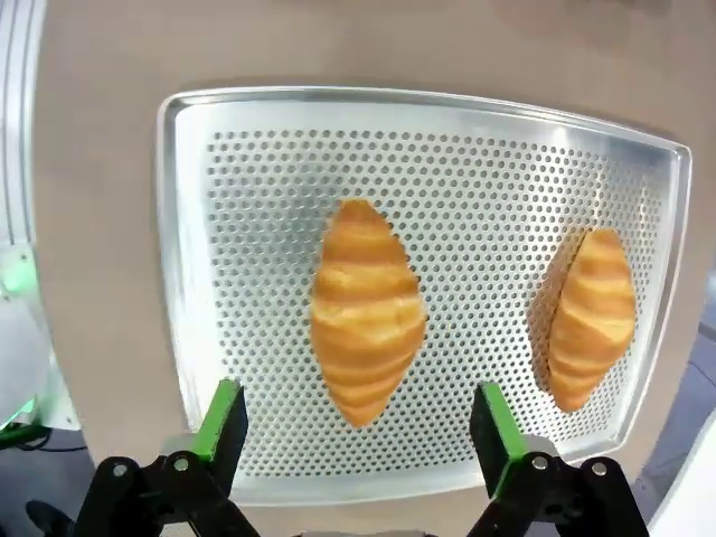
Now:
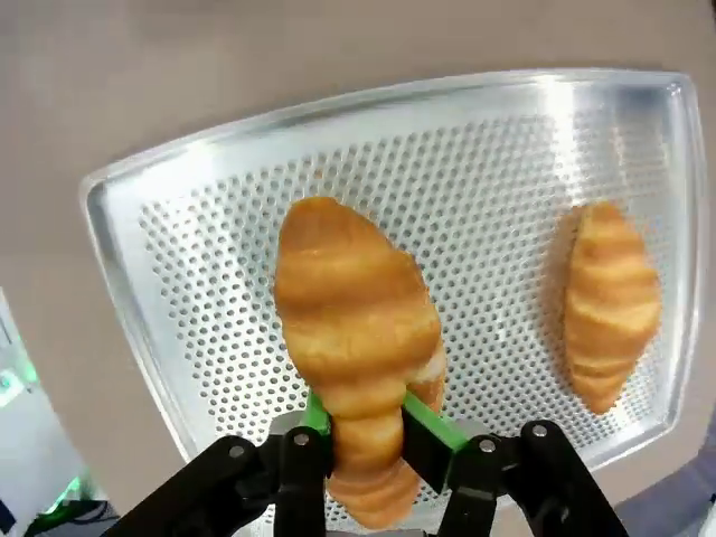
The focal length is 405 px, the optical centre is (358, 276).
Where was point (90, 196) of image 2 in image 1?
[168, 109]
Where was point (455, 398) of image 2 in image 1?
[448, 373]
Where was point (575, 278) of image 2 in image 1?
[570, 285]
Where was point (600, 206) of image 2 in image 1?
[602, 231]
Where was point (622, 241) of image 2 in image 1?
[615, 263]
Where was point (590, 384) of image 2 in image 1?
[565, 382]
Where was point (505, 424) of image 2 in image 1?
hidden
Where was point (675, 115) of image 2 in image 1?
[675, 174]
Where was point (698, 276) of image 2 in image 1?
[667, 314]
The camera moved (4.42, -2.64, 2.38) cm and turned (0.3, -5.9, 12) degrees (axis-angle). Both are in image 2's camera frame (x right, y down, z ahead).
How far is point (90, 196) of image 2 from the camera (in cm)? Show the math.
In image 1: (168, 109)
Lens distortion: too large to triangulate
Depth by eye ≈ 19.3 cm
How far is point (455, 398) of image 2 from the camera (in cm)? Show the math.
In image 1: (448, 373)
Lens distortion: small
Corrected for the turn = (448, 373) rotated by (-0.3, 5.9, -12) degrees = (512, 352)
Shift in x = 512 - 455 = 57 px
Pixels from centre = 512 - 358 = 154 px
Depth = (focal length · move right - pixels from centre · move ahead) / shift = (405 · 4.42 - 154 · 2.38) / 57 = (1790.1 - 366.52) / 57 = 1423.58 / 57 = 25.0 cm
